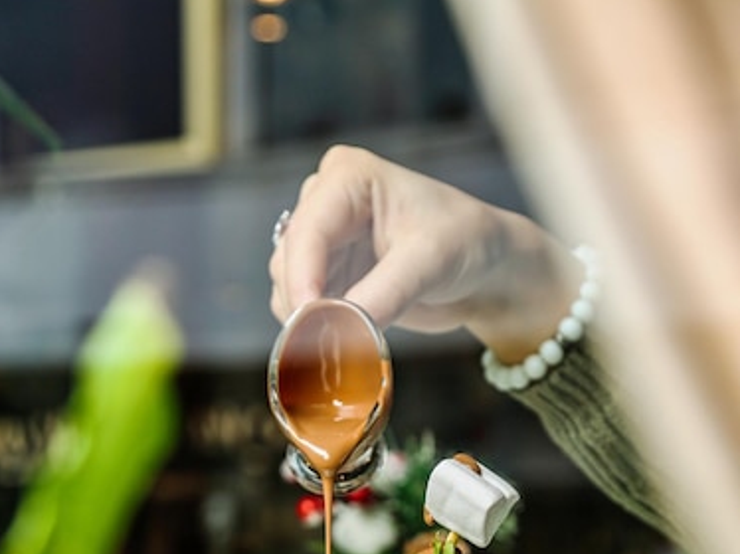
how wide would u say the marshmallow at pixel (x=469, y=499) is About 0.030 meters.
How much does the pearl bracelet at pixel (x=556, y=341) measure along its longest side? About 0.078 meters.
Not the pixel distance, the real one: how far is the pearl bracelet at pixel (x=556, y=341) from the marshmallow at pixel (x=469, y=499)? About 0.214 meters.
